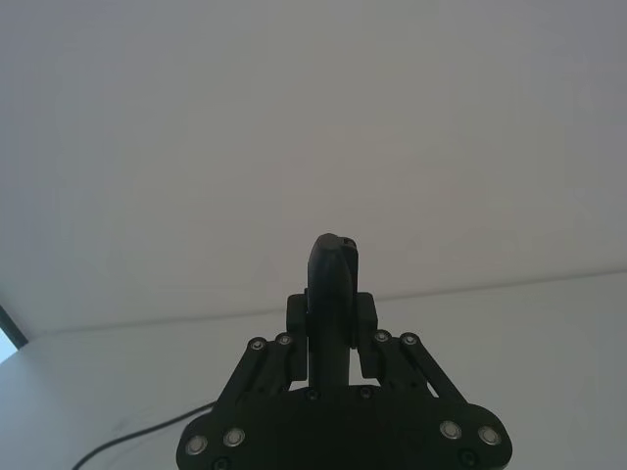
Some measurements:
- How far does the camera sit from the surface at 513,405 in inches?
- 12.8 in
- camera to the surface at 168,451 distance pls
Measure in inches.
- 15.0 in
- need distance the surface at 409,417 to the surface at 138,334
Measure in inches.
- 24.4 in
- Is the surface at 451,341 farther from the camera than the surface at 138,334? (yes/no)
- no
